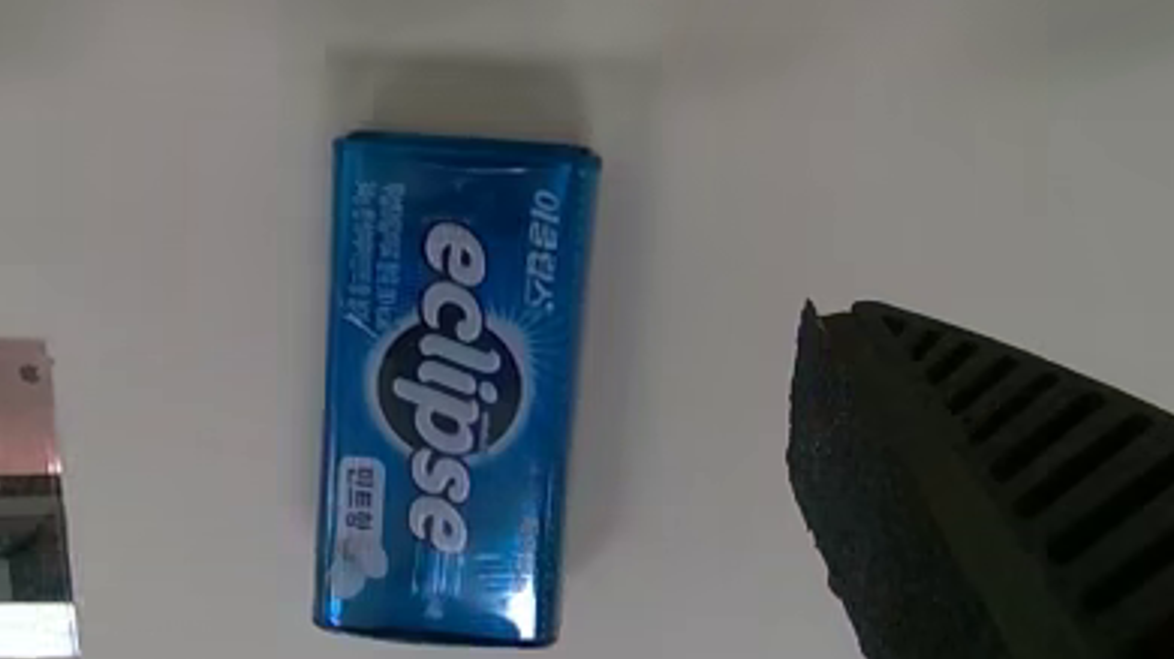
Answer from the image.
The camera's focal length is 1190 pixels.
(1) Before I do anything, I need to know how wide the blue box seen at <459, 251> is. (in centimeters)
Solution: Approximately 3.7 cm.
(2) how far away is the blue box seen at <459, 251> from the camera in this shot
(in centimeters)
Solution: I'd estimate 17.6 cm.
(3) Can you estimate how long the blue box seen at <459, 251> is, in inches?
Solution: Around 3.1 in long.
